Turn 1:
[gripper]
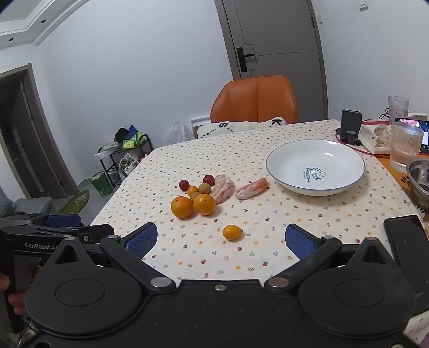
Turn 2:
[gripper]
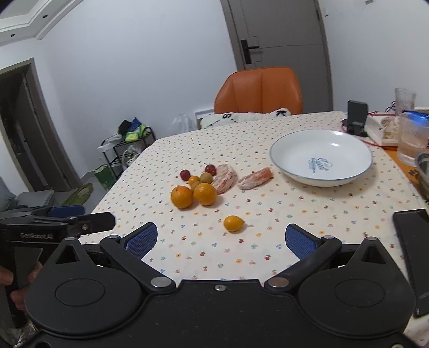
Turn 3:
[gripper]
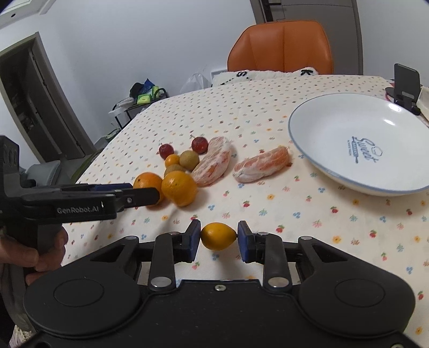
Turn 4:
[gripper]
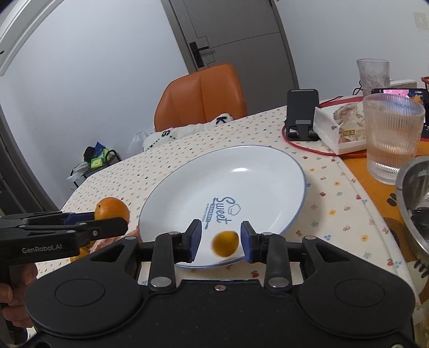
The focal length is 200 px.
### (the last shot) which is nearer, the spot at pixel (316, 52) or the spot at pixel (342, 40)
spot at pixel (342, 40)

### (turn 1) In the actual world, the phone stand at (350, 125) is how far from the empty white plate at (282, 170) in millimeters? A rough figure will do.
281

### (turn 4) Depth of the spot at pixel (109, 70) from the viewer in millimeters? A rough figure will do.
1420

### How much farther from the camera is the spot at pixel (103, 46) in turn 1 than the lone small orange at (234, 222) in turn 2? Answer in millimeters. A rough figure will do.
1221

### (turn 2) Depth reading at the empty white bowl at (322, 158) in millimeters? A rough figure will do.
376

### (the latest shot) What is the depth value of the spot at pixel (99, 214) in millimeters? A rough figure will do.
177

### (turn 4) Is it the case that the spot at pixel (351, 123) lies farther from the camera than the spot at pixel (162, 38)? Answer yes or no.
no

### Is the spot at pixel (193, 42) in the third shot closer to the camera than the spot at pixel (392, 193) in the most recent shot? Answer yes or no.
no

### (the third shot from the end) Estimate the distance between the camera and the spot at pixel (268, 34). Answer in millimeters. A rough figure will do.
1388

